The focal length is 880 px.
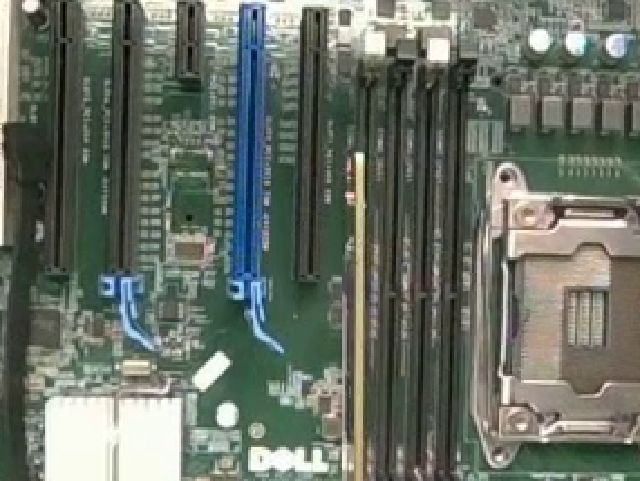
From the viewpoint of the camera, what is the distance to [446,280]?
0.973ft

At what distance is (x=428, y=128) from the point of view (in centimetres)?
29.6

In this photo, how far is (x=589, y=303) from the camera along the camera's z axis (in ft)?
0.988

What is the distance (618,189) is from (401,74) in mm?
85

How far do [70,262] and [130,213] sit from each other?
0.083 ft

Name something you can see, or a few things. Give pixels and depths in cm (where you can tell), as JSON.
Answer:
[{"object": "open processor socket", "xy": [585, 318], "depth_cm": 30.1}, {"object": "ram", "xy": [359, 327]}]

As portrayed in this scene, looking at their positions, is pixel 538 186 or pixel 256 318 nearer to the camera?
pixel 256 318

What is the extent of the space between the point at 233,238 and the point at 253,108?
0.140ft

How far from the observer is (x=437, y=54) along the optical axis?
0.917 feet

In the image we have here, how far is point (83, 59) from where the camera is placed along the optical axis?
290 millimetres

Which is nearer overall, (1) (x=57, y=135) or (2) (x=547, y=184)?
(1) (x=57, y=135)

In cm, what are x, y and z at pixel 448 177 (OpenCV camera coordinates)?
(4.3, -2.1, 29.7)

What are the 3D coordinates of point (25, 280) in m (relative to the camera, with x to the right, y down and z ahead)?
(-0.095, 0.013, 0.282)

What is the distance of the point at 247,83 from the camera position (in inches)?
11.16

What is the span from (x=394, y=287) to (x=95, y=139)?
0.111 meters

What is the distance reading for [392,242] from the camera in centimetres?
29.5

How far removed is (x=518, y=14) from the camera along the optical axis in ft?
0.987
